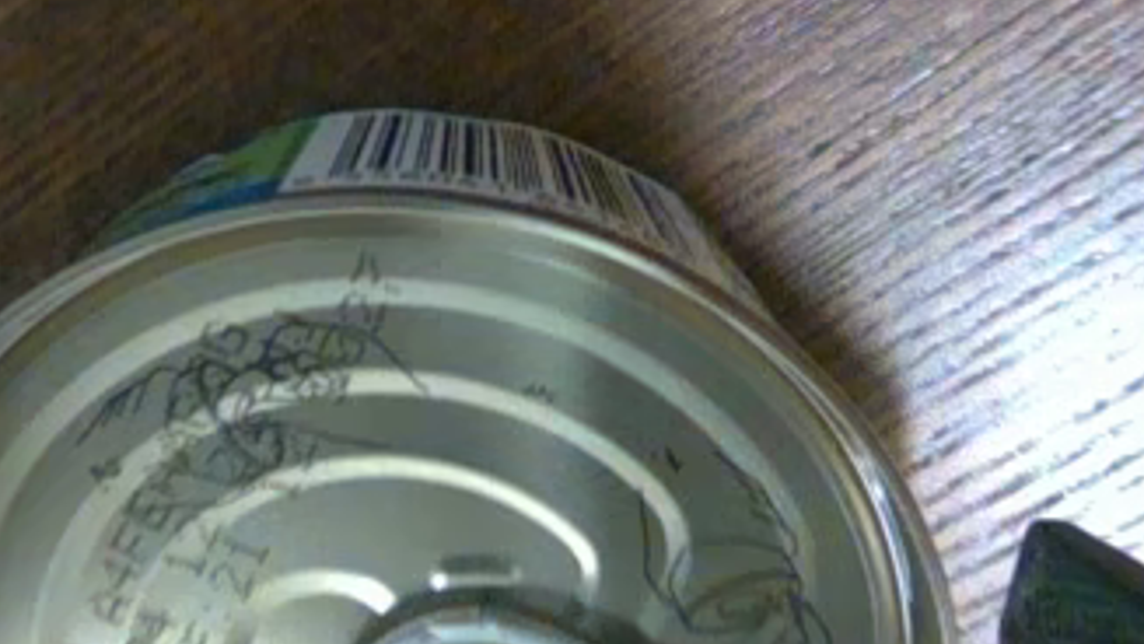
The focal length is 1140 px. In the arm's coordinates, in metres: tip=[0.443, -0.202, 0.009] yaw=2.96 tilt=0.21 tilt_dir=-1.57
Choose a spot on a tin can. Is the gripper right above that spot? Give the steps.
Tin can: pixel (390, 502)
Spot straight below the gripper: (428, 581)
Gap right in the image ≈ -0.001 m
Gap up in the image ≈ 0.017 m
Image right, in the arm's axes = (cos(yaw), sin(yaw)) = (cos(2.96), sin(2.96)) = (-0.984, 0.181)
Image up, in the arm's axes = (-sin(yaw), cos(yaw)) = (-0.181, -0.984)
Move = gap right * image right + gap up * image up = -0.001 * (-0.984, 0.181) + 0.017 * (-0.181, -0.984) = (-0.002, -0.017) m
New position = tip + move = (0.443, -0.202) + (-0.002, -0.017) = (0.441, -0.219) m
Length of the move = sqrt((-0.002)^2 + (-0.017)^2) = 0.017 m
Lined up (within 0.02 m)? 0.017 < 0.02, so yes
